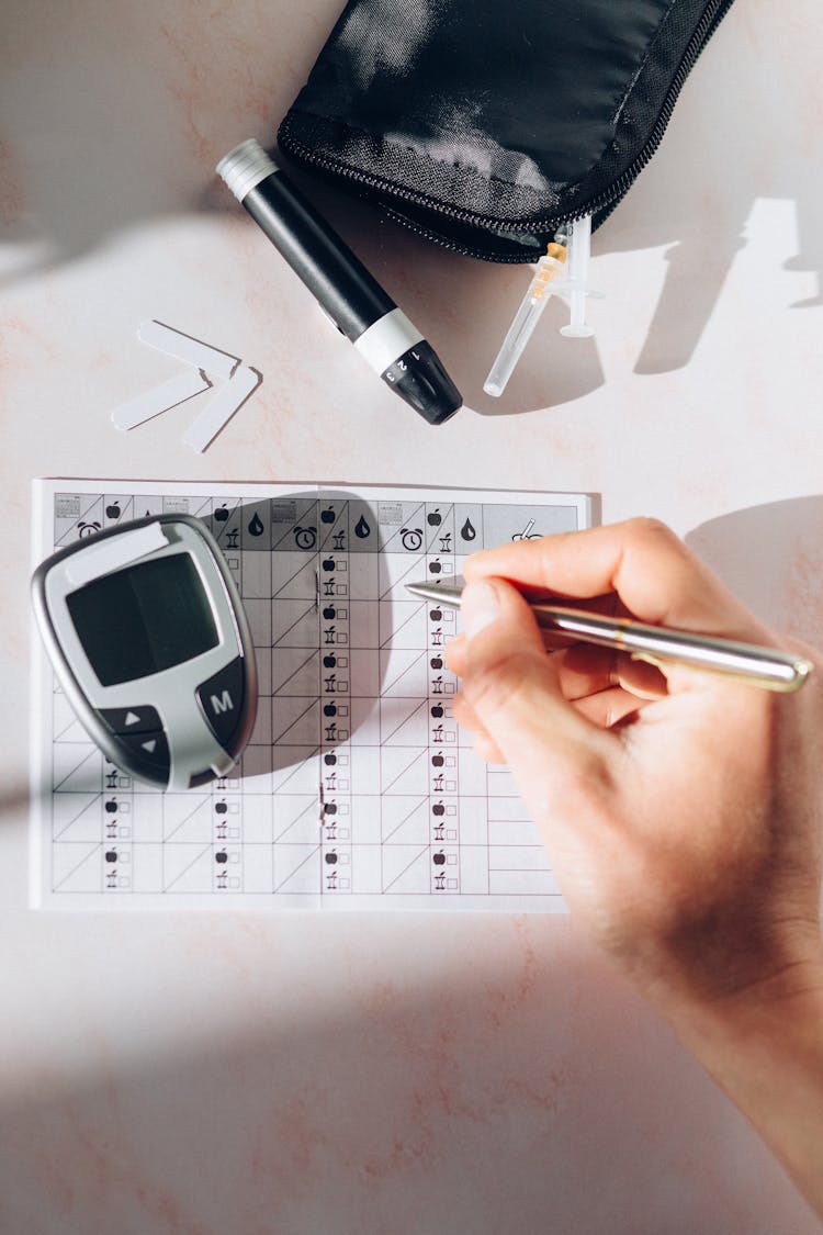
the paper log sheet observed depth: 0.467 m
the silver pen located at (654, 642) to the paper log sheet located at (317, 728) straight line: 0.135 m
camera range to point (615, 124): 0.447 m
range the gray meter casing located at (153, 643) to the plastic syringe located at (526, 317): 0.173 m
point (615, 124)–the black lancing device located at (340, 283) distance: 0.106 m
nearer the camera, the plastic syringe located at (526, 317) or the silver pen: the silver pen
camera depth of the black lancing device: 0.455 m
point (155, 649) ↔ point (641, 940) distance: 0.177 m
